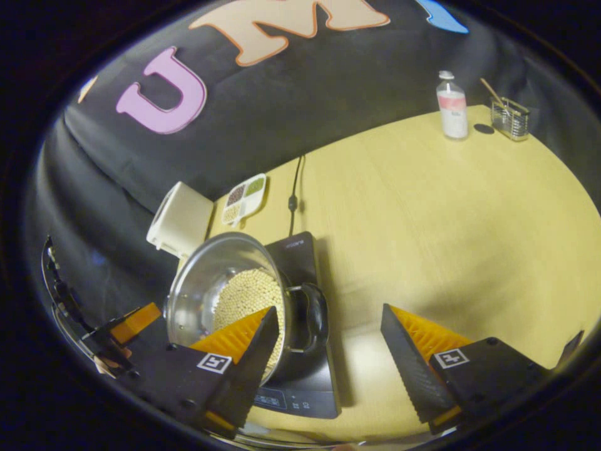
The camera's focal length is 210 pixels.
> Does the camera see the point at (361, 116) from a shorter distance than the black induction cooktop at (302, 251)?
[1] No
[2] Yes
1
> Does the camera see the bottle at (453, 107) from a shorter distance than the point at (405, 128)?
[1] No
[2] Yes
2
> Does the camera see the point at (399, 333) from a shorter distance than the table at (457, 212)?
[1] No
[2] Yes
2
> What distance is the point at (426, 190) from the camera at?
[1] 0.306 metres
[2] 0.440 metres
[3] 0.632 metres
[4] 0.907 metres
1
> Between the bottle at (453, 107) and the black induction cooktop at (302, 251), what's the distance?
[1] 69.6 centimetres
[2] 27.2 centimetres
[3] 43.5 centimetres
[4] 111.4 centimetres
3
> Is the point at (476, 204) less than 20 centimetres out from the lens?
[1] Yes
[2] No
2
